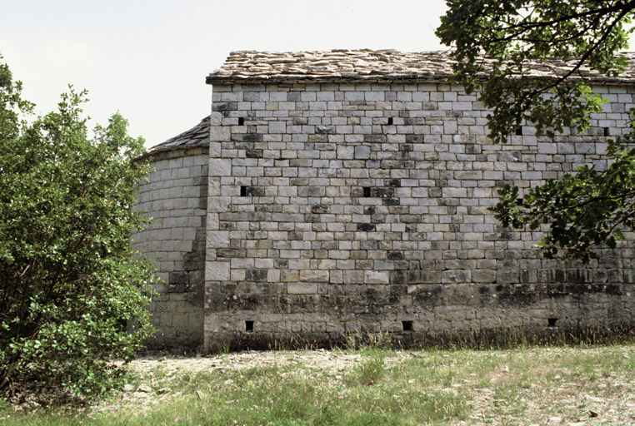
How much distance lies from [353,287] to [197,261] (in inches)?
110

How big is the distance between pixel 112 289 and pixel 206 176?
3.63m

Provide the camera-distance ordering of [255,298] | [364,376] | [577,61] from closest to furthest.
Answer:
[364,376] → [255,298] → [577,61]

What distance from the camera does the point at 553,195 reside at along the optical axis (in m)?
4.29

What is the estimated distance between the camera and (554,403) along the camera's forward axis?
4867mm

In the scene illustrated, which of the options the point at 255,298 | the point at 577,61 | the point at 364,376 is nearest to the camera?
the point at 364,376

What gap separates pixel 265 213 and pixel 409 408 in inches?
164

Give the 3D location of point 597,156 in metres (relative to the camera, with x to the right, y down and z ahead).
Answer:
(4.86, -0.97, 8.28)

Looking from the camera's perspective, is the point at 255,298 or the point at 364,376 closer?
the point at 364,376

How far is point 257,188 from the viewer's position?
809 centimetres

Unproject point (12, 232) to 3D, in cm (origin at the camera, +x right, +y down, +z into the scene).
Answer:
(-323, 21, 505)

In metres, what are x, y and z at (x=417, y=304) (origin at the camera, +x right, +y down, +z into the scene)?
(1.64, 1.49, 7.79)

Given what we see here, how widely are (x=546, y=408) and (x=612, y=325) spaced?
4.04 metres

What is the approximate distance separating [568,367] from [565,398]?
1120 millimetres

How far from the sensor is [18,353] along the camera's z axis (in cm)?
519

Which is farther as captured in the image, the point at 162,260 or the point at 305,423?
the point at 162,260

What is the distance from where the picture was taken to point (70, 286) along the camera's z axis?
5262 mm

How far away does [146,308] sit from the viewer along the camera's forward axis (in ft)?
28.2

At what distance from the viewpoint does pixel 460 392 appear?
5250mm

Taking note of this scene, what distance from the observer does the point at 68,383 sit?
197 inches

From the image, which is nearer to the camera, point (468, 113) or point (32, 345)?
point (32, 345)

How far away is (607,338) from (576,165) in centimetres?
288

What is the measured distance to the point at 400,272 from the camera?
7848mm
